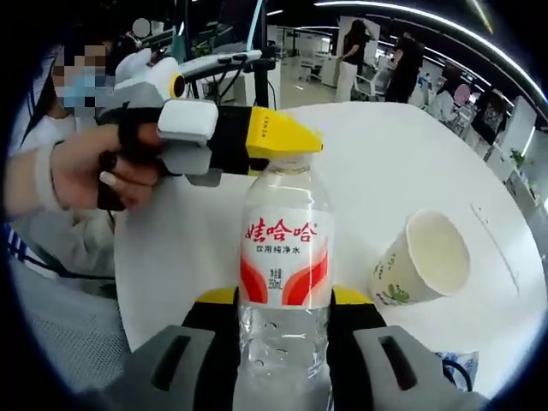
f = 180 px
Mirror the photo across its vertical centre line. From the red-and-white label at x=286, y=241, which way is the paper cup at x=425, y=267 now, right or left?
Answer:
left
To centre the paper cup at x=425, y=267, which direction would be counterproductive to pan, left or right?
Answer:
left
